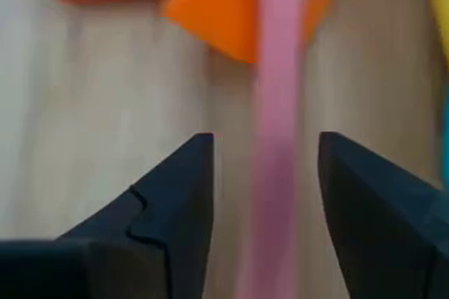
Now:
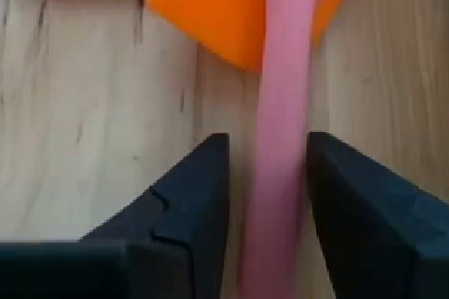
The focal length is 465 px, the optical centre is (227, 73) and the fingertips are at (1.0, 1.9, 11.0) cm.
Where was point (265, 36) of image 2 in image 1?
[261, 35]
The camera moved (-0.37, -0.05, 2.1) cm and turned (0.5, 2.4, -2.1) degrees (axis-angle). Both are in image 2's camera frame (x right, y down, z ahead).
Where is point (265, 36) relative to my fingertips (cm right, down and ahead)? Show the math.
Same point in image 1: (261, 35)
Lens distortion: small
With the camera's turn undone = (261, 35) rotated by (-0.5, -2.4, 2.1) degrees = (243, 40)
Parallax in x = 243 − 265 = -22 px
Pixels from centre = 243 − 227 = 16 px
Depth = (focal length × move right − pixels from centre × move ahead) / parallax = (465 × (-0.37) − 16 × 2.1) / (-22) = (-172.05 − 33.6) / (-22) = -205.65 / (-22) = 9.3 cm
Right of the camera = (x − centre x) × depth / focal length = (265 − 227) × 9.3 / 465 = 0.8 cm
Down from the camera = (y − centre y) × depth / focal length = (36 − 73) × 9.3 / 465 = -0.7 cm
Offset = (right, down, depth) − fingertips = (0.8, -0.7, 9.3) − (1.0, 1.9, 11.0) = (-0.2, -2.6, -1.7) cm
Between the fingers? no
